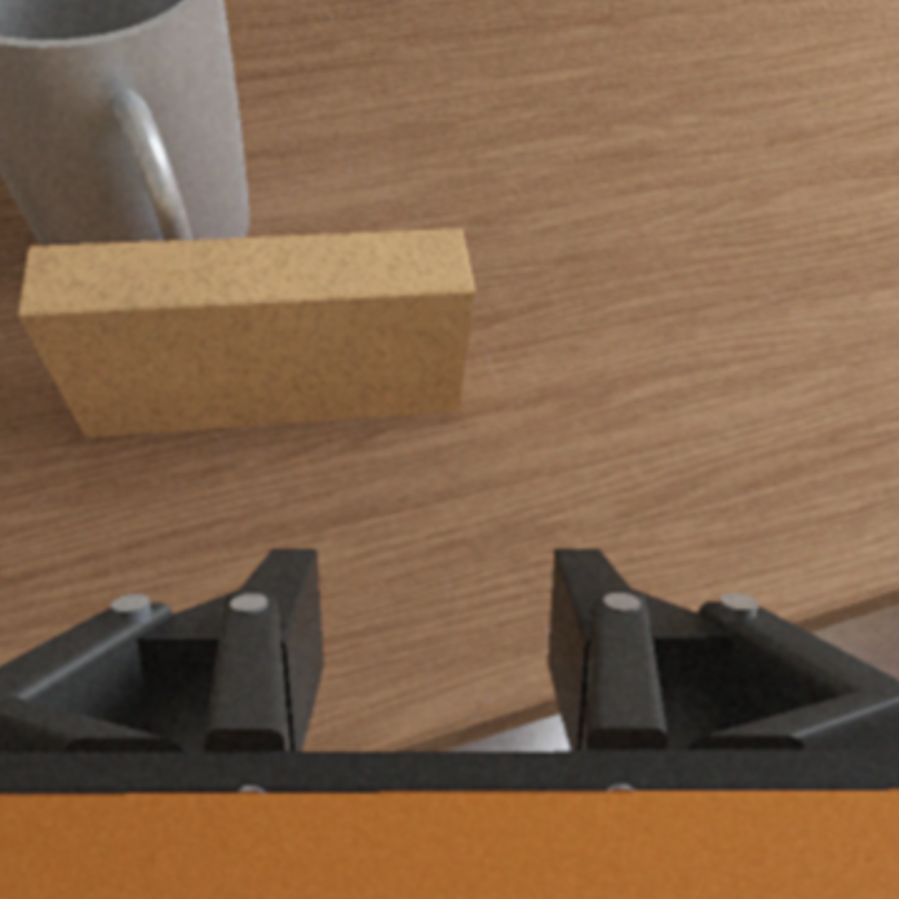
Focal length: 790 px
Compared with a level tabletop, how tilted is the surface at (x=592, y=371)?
About 0 deg

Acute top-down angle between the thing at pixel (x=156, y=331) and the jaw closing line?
About 7 deg

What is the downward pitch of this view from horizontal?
About 55 deg

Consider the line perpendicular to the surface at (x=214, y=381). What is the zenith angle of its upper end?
About 90 deg

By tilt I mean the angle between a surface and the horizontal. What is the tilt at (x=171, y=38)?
About 90 deg

